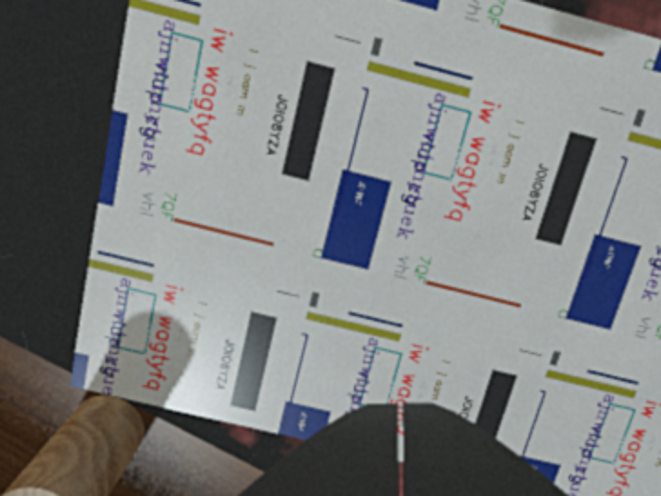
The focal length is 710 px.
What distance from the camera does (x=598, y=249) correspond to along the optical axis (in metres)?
0.293

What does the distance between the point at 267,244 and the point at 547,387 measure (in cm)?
14.1

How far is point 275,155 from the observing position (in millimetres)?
294

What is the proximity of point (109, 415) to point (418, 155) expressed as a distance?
175 millimetres

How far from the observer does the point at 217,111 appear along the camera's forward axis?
291mm

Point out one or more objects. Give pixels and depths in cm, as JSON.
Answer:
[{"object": "cylinder", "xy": [68, 480], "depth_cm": 27.8}]

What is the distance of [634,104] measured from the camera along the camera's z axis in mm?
274

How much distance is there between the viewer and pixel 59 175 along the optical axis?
30.6 cm

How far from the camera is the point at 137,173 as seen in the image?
0.302 m

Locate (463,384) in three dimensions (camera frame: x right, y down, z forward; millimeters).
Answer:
(60, 62, 317)

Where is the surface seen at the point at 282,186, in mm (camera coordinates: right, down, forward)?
(-20, -26, 298)

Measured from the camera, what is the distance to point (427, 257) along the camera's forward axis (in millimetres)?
301

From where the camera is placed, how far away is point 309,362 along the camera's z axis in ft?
1.051
